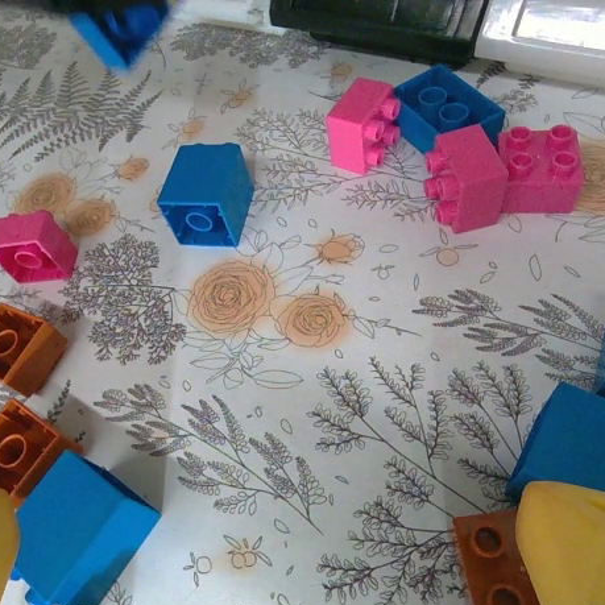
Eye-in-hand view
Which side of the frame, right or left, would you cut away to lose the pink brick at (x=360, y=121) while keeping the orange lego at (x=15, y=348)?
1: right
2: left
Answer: 1
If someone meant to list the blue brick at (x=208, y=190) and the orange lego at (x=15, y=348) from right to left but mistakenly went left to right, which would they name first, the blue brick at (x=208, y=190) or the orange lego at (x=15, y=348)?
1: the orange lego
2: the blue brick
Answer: 1
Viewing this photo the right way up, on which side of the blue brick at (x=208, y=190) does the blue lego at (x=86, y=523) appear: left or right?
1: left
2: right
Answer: 1
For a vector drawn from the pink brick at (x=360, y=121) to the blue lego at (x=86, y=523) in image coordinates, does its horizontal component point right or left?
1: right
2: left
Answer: 2
